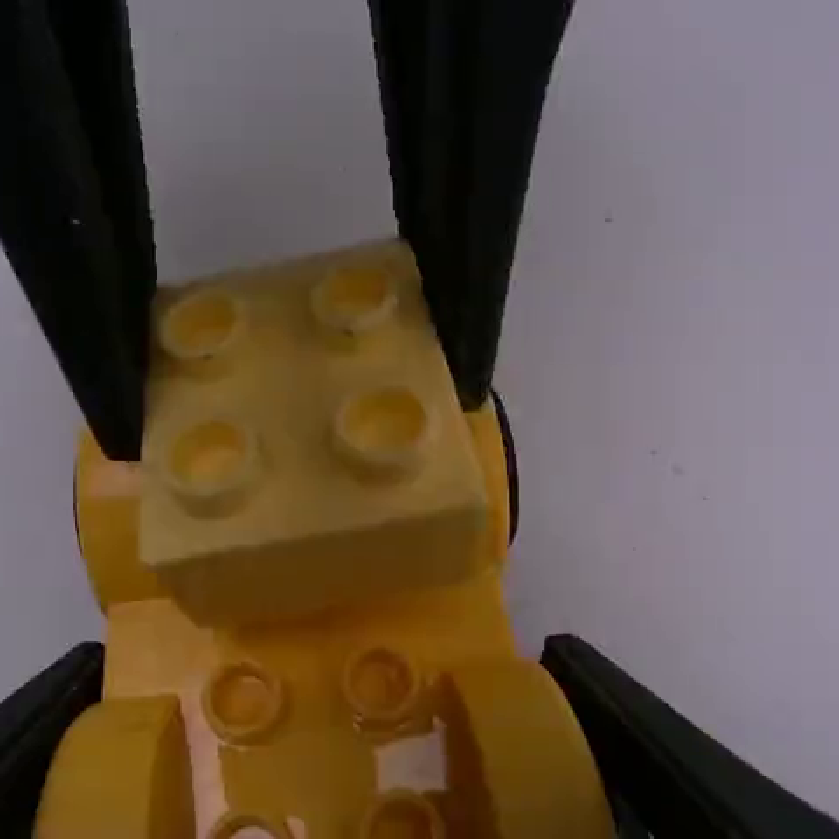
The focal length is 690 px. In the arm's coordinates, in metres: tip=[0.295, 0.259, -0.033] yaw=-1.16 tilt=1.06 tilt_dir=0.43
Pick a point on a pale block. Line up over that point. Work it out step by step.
Pale block: pixel (299, 409)
Spot straight below the gripper: (332, 678)
Gap right in the image ≈ -0.002 m
Gap up in the image ≈ 0.017 m
Image right, in the arm's axes = (cos(yaw), sin(yaw)) = (cos(-1.16), sin(-1.16)) = (0.399, -0.917)
Image up, in the arm's axes = (-sin(yaw), cos(yaw)) = (0.917, 0.399)
Move = gap right × image right + gap up × image up = -0.002 × (0.399, -0.917) + 0.017 × (0.917, 0.399) = (0.015, 0.009) m
Goal = tip + move = (0.295, 0.259) + (0.015, 0.009) = (0.310, 0.268) m
Length of the move = √(0.015² + 0.009²) = 0.017 m
Lined up before moving (within 0.02 m)? 0.017 < 0.02, so yes
